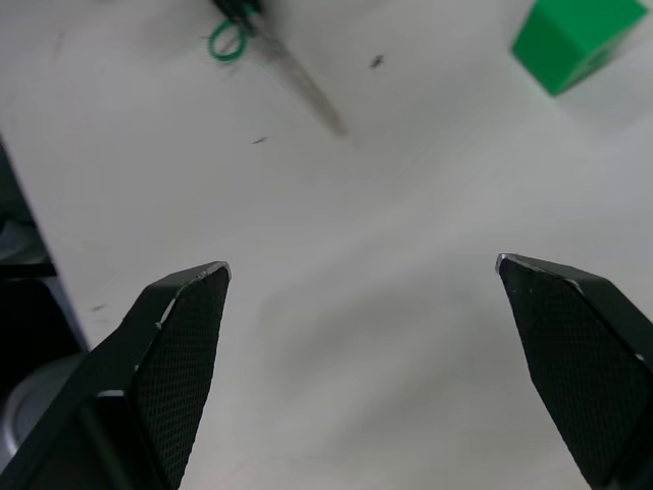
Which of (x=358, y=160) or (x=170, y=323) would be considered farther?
(x=358, y=160)

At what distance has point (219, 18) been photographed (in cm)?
19.1

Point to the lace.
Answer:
[225,40]

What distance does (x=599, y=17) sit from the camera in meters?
0.142

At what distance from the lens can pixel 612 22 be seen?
141 mm

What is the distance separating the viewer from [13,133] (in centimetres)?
18.8

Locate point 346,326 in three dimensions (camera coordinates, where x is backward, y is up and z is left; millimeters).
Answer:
(-129, -27, -6)

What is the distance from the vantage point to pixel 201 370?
3.23 inches

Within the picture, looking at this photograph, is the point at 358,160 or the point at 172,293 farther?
the point at 358,160

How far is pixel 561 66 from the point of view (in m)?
0.153

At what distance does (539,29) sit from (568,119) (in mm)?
38

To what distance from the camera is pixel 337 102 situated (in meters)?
0.172

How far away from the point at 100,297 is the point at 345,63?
145 millimetres

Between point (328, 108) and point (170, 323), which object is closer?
point (170, 323)

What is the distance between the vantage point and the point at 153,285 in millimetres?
77

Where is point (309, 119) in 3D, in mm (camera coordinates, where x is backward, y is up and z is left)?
(-172, 53, 7)

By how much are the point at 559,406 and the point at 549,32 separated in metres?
0.139

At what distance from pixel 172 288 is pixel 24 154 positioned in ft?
0.547
